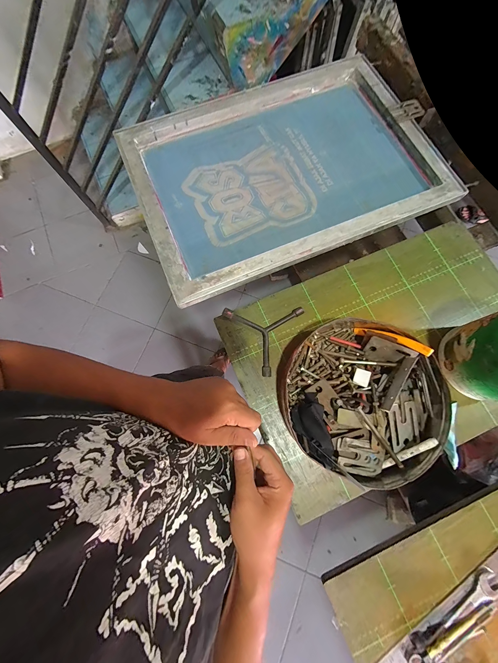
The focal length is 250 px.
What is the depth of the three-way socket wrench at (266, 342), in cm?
49.1
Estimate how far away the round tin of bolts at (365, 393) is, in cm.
43.2
